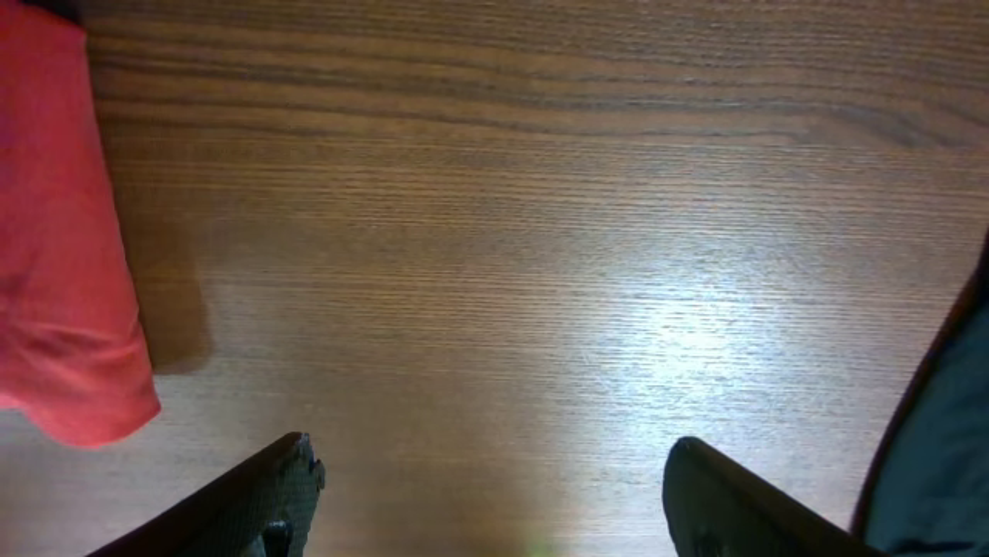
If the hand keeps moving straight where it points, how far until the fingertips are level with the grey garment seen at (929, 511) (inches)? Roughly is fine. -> 5 in forward.
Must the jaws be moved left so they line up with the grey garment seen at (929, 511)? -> Nope.
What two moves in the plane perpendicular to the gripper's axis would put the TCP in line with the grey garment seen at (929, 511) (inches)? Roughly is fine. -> 10 in right, then 7 in down.
